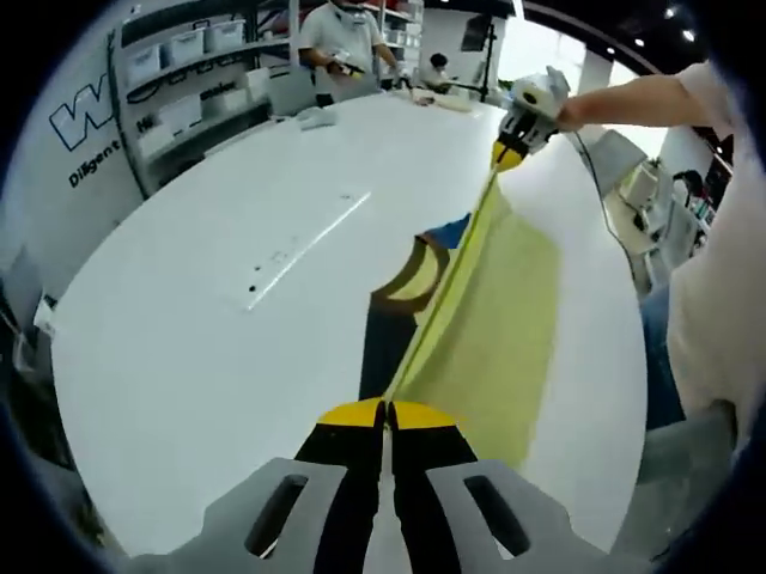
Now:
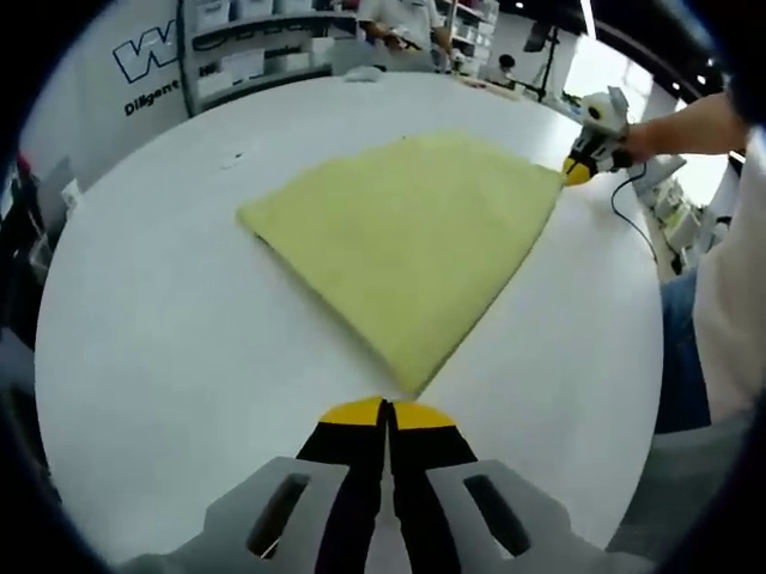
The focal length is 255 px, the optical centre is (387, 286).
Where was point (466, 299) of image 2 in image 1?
[525, 415]
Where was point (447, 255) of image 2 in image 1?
[506, 385]
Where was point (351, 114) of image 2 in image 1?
[343, 196]
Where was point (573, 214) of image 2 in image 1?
[571, 280]
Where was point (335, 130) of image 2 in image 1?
[343, 233]
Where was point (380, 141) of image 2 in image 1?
[398, 247]
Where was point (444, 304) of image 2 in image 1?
[514, 425]
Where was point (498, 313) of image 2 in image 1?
[543, 415]
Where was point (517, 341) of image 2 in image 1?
[556, 427]
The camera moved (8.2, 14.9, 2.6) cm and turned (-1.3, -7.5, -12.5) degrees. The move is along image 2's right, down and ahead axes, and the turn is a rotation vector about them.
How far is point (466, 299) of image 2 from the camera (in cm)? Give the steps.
Match in image 1: (525, 415)
Lens distortion: too large to triangulate
Estimated depth ~ 16.7 cm
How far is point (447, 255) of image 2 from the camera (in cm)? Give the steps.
Match in image 1: (506, 385)
Lens distortion: too large to triangulate
Estimated depth ~ 18.9 cm
